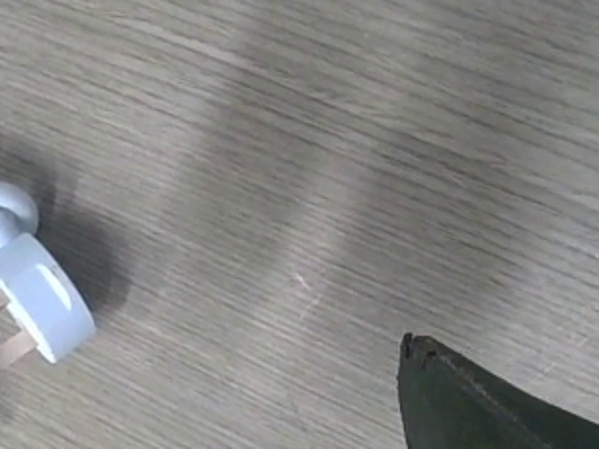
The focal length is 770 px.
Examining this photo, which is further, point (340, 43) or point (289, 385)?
point (289, 385)

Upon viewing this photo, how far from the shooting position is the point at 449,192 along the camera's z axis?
203 millimetres

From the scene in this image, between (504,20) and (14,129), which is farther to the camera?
(14,129)

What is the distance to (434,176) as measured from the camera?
20.3 centimetres

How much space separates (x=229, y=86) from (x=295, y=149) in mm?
25

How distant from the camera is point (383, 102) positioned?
20.2 cm

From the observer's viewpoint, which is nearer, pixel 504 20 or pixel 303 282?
pixel 504 20

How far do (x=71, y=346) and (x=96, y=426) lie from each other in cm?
4.5

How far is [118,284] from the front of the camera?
22.7 cm

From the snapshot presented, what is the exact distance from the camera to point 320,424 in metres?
0.223

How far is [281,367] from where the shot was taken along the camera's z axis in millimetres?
222

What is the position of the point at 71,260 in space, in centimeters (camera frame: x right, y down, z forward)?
(-7.0, 1.1, 22.9)

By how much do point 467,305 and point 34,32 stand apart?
0.472 feet

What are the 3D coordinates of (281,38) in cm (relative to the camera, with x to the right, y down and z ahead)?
(-0.5, -4.9, 20.3)

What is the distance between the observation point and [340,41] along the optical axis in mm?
201

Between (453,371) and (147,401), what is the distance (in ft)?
0.451

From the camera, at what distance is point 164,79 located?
0.695 feet

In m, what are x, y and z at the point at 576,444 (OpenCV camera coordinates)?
(0.032, 0.026, 0.092)

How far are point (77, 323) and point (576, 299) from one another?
13.1cm

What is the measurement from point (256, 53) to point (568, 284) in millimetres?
100

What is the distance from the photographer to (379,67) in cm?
20.0
